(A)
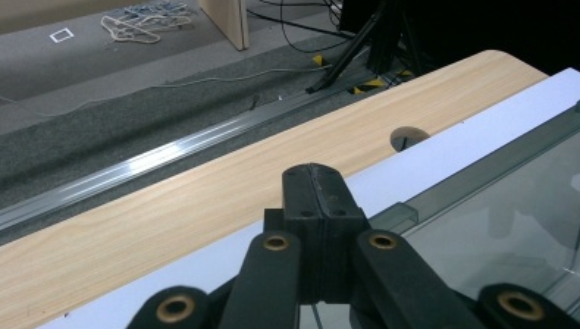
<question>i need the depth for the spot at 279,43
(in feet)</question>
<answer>5.4</answer>
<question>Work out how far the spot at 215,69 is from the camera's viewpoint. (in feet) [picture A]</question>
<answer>4.9</answer>
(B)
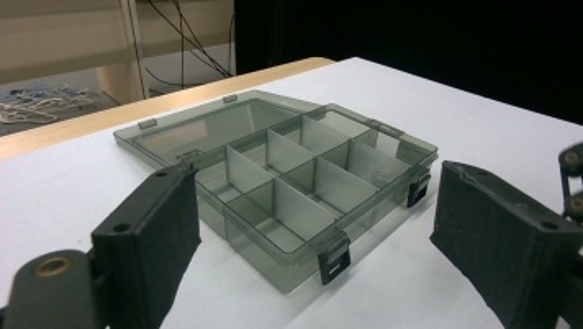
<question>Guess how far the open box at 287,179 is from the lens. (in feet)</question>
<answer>0.9</answer>
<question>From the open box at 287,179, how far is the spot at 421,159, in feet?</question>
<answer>0.4</answer>
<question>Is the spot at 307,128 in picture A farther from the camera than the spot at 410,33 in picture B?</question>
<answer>no</answer>
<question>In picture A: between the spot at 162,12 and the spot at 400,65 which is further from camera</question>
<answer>spot at 162,12</answer>
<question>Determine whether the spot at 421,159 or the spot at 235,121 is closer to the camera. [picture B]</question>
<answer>spot at 421,159</answer>
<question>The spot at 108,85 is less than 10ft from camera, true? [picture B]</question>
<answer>yes</answer>
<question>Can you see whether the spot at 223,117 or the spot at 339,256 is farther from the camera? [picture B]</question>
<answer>spot at 223,117</answer>
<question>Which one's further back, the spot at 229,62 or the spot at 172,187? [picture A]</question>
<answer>spot at 229,62</answer>
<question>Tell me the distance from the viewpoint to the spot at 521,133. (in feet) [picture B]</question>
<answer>1.5</answer>
